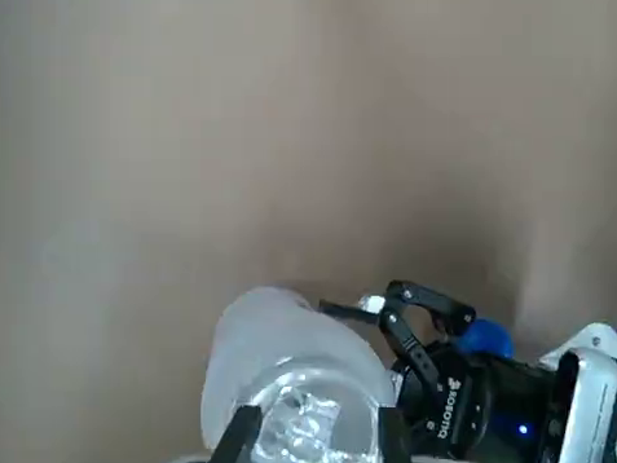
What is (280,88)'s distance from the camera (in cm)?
42.5

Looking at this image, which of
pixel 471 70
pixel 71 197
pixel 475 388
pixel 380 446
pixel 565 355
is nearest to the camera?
pixel 380 446

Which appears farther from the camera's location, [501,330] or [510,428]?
[501,330]

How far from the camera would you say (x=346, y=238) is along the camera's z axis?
427 millimetres

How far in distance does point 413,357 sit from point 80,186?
28.6cm

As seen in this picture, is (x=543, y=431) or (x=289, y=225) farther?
(x=289, y=225)

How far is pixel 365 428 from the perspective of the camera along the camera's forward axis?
6.57 inches

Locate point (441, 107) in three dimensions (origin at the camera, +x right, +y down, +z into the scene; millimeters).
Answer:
(118, -109, 444)

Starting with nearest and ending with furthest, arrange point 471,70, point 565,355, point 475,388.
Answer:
point 565,355
point 475,388
point 471,70

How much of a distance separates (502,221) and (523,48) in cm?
16.0

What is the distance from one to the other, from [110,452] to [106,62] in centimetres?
30.3

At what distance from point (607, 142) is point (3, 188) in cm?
52.1

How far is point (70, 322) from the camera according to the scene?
0.394 metres

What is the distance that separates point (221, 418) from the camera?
0.604 feet

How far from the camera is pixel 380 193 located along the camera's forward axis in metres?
0.433

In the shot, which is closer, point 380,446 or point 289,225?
point 380,446

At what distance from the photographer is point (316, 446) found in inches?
6.05

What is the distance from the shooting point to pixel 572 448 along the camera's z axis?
8.44 inches

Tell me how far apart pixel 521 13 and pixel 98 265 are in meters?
0.427

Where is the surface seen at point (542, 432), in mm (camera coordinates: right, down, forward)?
(118, 101, 236)

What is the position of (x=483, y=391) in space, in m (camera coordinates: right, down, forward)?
(0.091, 0.084, 0.251)

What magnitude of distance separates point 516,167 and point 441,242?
0.101 m

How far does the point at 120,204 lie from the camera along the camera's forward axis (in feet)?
1.325
